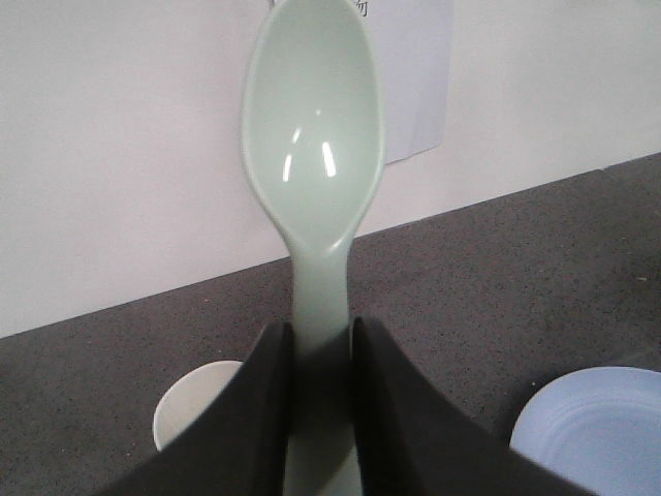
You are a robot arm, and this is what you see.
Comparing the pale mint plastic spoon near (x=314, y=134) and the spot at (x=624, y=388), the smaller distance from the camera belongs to the pale mint plastic spoon near (x=314, y=134).
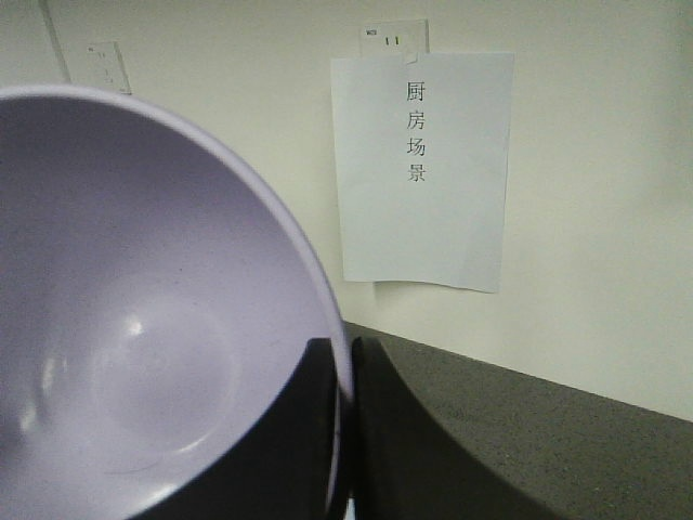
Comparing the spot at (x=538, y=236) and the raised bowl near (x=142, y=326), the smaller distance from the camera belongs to the raised bowl near (x=142, y=326).
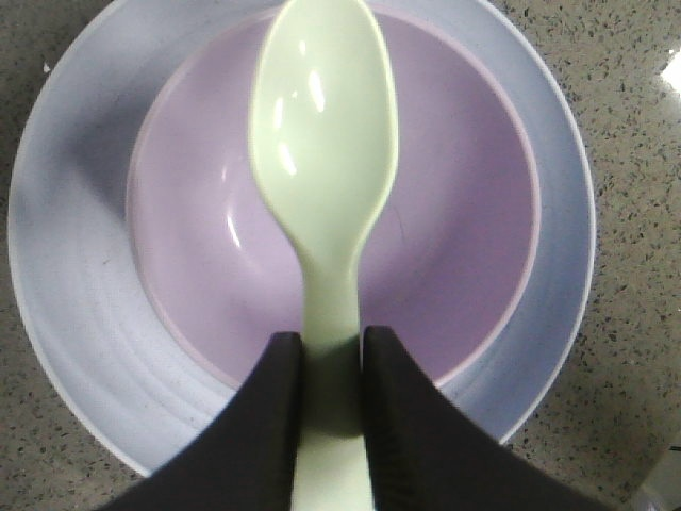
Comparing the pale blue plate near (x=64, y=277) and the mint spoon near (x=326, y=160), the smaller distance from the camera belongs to the mint spoon.
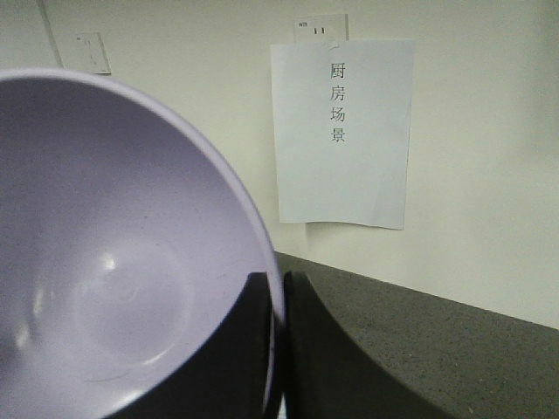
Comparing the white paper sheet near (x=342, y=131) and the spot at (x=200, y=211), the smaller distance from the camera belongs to the spot at (x=200, y=211).
